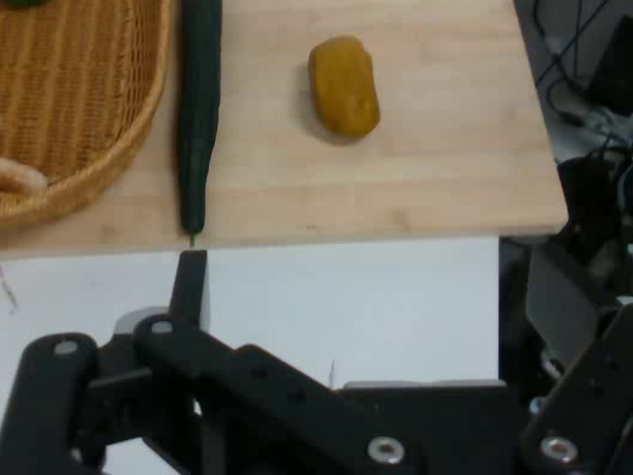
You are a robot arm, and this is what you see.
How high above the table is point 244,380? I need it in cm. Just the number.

42.1

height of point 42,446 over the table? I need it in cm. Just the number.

43.0

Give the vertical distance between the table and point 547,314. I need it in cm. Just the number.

36.5

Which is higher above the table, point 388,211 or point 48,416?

point 48,416

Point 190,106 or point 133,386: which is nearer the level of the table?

point 190,106

